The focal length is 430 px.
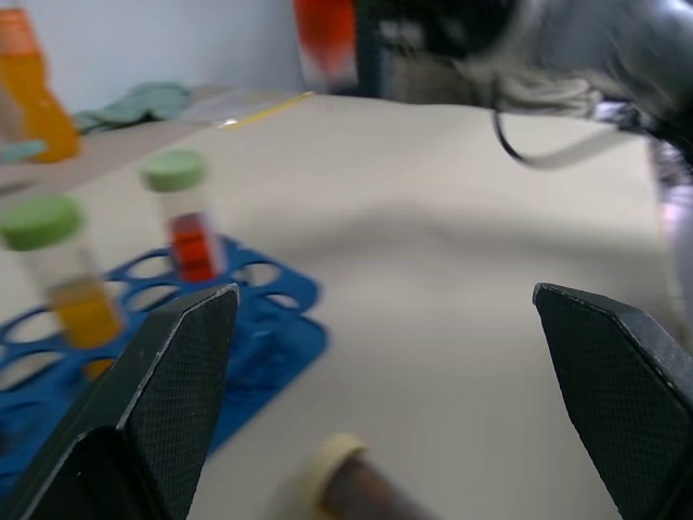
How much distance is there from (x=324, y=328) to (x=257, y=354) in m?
0.05

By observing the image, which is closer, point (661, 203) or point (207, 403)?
point (207, 403)

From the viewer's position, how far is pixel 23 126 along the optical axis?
556 mm

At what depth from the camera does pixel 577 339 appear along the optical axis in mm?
84

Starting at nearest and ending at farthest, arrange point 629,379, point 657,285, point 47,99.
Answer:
point 629,379, point 657,285, point 47,99

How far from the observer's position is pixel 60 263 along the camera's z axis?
0.19 metres

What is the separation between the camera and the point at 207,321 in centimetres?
8.3

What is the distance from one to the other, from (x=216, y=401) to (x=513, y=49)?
22.5 centimetres

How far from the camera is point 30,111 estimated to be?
0.55 metres

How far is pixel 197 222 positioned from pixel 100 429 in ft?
0.66

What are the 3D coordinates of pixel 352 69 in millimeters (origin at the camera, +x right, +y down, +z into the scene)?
(1, -118, 267)

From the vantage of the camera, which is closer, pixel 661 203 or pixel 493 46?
pixel 493 46

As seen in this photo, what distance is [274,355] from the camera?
0.26m

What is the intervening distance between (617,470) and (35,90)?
69.6 centimetres

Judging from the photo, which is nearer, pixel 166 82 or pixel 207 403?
pixel 207 403

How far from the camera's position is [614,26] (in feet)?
0.76

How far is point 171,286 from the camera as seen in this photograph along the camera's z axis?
0.856ft

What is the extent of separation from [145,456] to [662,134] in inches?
12.93

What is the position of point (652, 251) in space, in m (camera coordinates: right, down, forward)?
(0.243, -0.006, 0.346)

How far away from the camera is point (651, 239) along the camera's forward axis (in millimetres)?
362

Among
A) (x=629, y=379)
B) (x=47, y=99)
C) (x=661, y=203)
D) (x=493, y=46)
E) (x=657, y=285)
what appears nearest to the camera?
(x=629, y=379)

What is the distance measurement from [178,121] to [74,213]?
59.5cm

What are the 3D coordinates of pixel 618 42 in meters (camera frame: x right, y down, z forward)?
(0.148, -0.120, 0.237)
